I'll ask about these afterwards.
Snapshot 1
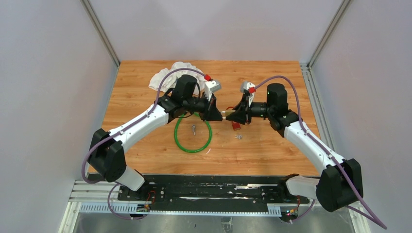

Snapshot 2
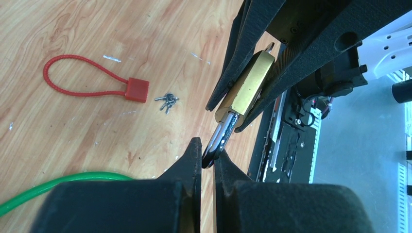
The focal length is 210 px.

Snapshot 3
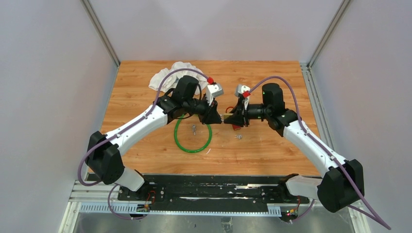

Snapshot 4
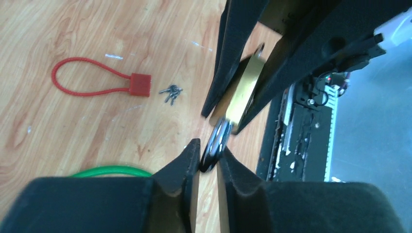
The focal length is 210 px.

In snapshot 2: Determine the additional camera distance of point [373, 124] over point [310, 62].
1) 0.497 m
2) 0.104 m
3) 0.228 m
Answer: 1
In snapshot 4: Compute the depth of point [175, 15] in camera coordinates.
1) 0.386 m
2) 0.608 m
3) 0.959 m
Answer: 1
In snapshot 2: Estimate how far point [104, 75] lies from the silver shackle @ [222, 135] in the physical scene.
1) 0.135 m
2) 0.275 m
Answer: 2
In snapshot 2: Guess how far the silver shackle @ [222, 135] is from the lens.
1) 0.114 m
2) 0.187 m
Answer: 1
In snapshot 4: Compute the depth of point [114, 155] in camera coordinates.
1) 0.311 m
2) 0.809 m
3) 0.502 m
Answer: 1
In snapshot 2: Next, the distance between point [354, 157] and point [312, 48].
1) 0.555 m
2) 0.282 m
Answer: 1
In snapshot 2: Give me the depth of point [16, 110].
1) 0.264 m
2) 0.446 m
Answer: 1
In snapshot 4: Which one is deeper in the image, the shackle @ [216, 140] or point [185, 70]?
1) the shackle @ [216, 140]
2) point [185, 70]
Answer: 2
